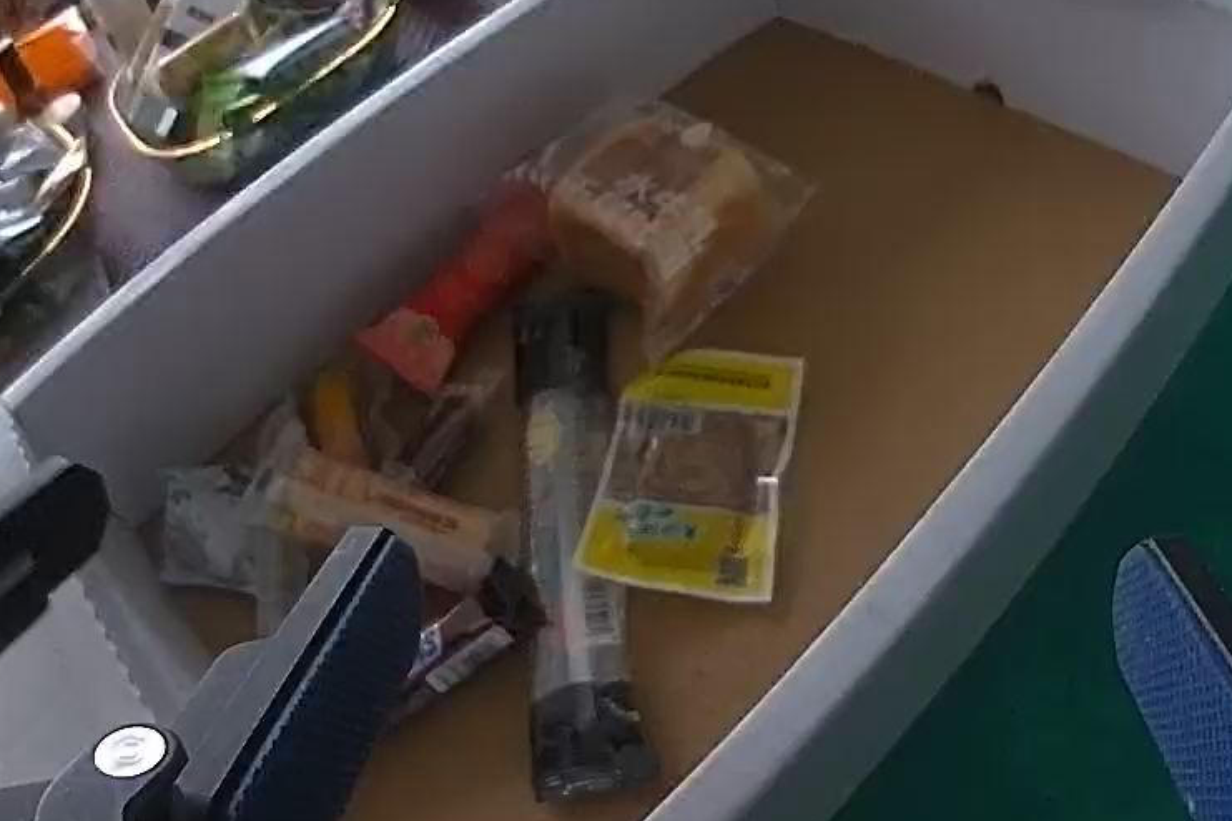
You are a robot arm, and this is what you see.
how wide the yellow packet at column 684, row 512 is, in meters? Round it. -> about 0.07 m
Depth-wise, which is further back, the white cardboard box or the yellow packet at column 684, row 512? -> the white cardboard box
